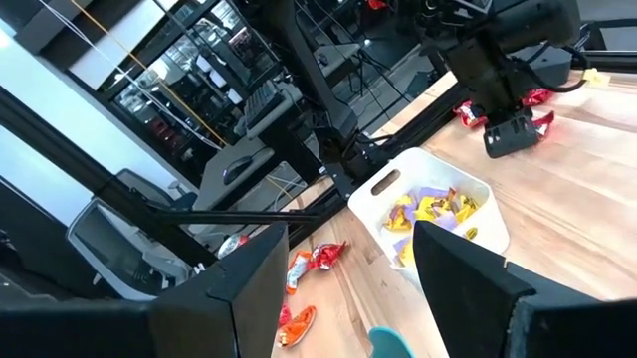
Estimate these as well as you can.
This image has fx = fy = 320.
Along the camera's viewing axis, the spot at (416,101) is 0.79 m out.
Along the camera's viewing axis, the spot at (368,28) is 3.43 m out.
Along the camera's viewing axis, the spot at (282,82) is 1.21 m out.
